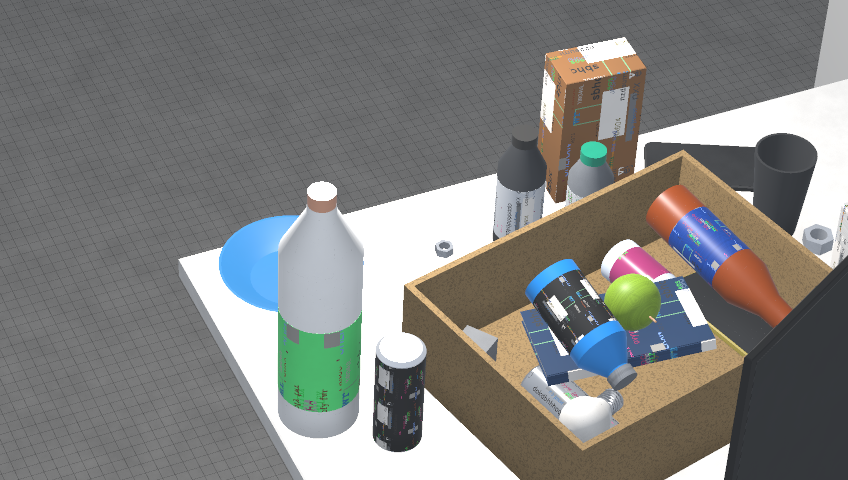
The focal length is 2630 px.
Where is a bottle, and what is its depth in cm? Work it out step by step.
Pixel: (519, 183)
Endpoints: (497, 181), (544, 185)
Apparent size = sqrt((544 - 497)^2 + (185 - 181)^2) = 47 px
True size ≈ 5.3 cm
Depth = focal length * true size / apparent size = 2630 * 5.3 / 47 = 296.6 cm
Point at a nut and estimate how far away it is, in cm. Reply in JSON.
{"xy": [822, 238], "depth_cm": 308.7}
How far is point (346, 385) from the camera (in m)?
2.782
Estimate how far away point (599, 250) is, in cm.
301.2
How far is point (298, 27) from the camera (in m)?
4.430
